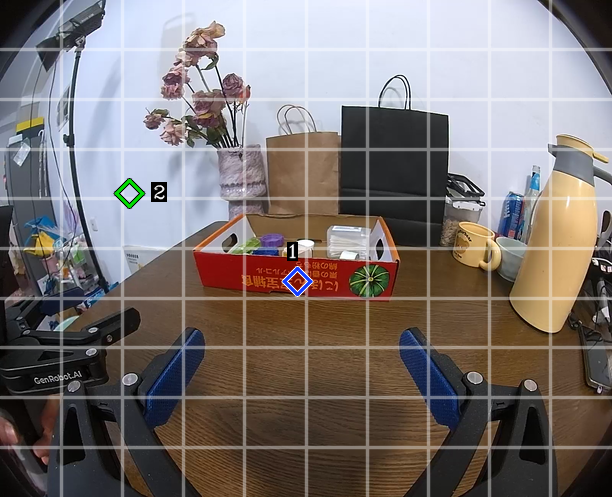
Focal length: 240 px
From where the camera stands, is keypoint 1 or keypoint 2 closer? keypoint 1
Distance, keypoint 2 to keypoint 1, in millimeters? about 1024 mm
